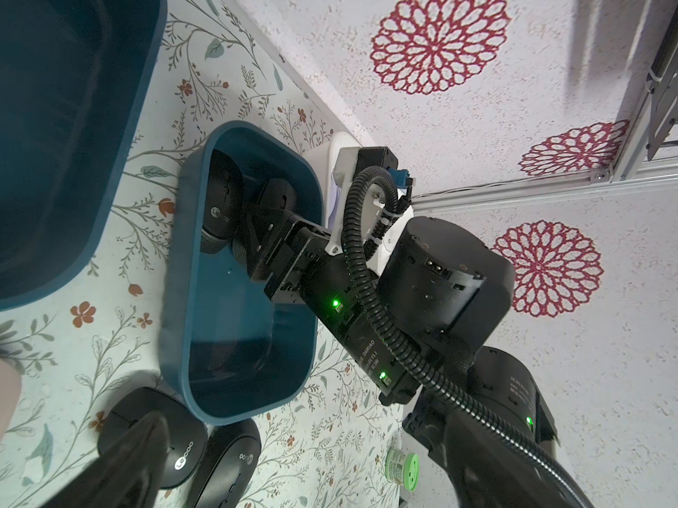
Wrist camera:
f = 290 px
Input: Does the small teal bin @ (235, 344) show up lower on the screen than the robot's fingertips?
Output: No.
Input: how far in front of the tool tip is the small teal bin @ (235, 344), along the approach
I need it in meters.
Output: That'd be 0.187 m.
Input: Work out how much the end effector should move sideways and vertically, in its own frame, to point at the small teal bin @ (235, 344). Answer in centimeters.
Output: Move the gripper 8.2 cm to the left and 13.4 cm down.
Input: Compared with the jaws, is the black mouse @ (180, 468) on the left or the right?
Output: For the black mouse @ (180, 468), it's left.
